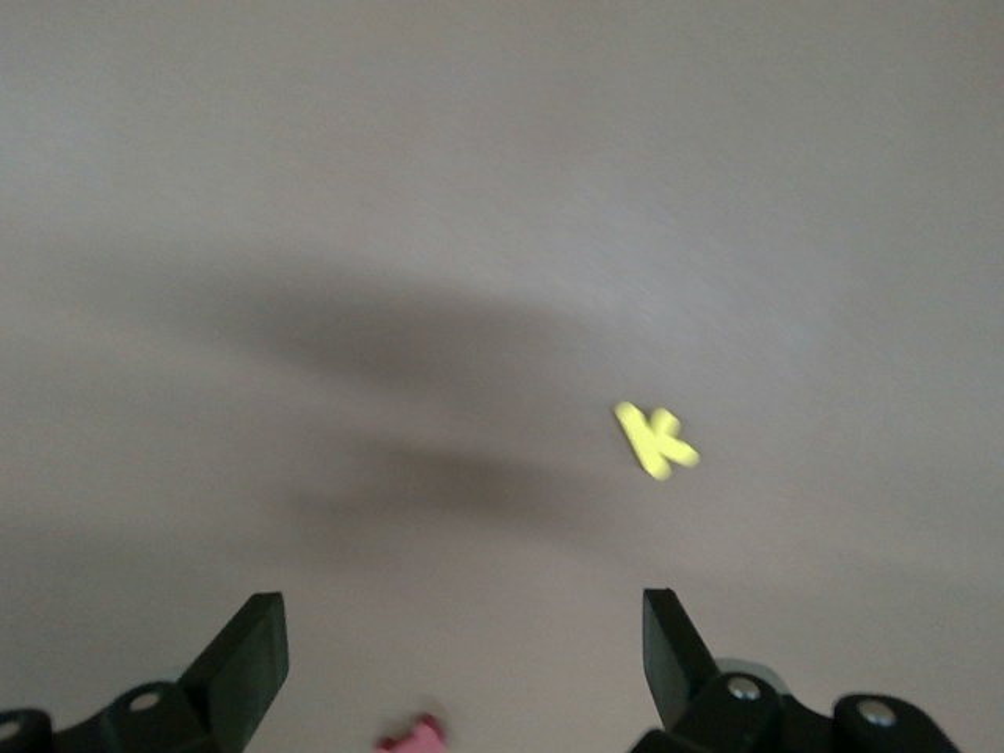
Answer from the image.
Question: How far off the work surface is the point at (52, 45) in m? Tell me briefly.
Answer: Its height is 0.000 meters.

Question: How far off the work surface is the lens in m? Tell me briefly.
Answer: It's 0.262 meters up.

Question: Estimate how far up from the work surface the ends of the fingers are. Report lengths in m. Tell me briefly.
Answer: The drop is 0.106 meters.

